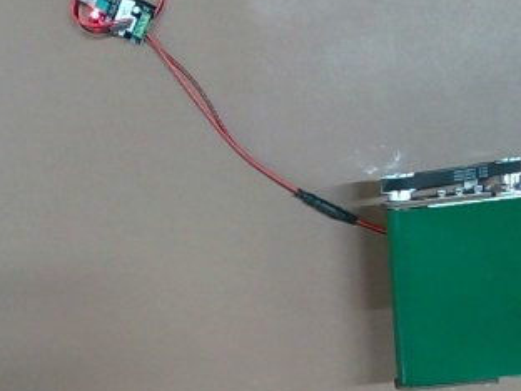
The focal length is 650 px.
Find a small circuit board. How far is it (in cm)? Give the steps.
Pixel: (119, 7)
Edges: (95, 0), (147, 26)
Span in pixels = √((147 - 95)² + (26 - 0)²) = 58 px
True span ≈ 5.0 cm
Distance from the camera = focal length · true span / span in pixels = 650 · 5.0 / 58 = 56.0 cm
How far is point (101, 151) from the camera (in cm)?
57.7
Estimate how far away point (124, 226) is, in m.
0.59
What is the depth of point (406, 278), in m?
0.52
